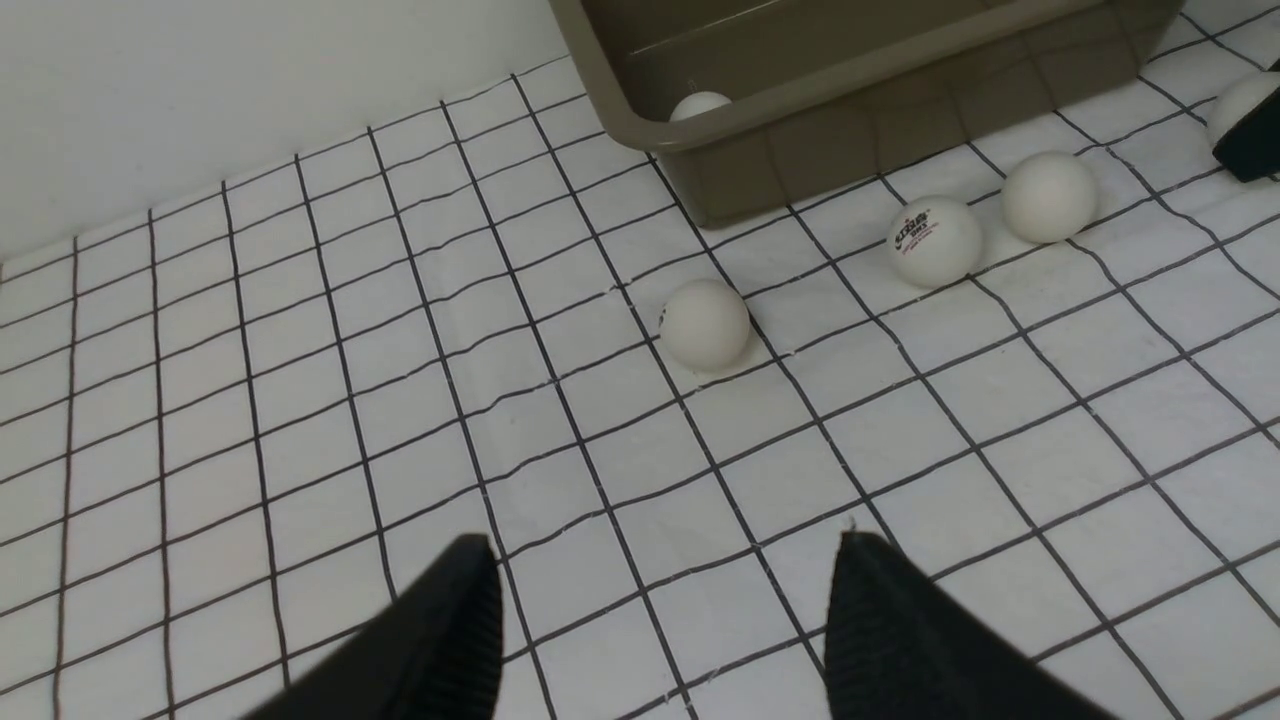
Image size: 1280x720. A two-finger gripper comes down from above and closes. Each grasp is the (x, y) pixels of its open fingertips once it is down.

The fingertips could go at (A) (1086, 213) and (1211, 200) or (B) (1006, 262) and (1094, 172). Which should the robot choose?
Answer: B

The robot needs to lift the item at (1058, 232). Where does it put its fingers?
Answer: [[952, 219], [1141, 206]]

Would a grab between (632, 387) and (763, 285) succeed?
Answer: Yes

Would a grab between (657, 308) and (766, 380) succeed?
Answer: Yes

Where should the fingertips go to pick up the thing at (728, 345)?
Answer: [[643, 356], [775, 329]]

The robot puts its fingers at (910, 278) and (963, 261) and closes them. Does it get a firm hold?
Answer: No

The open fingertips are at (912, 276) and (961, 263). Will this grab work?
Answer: No

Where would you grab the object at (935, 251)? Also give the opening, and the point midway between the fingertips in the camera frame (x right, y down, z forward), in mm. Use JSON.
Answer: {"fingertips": [[837, 269], [1030, 256]], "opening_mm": 83, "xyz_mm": [129, -49, 408]}

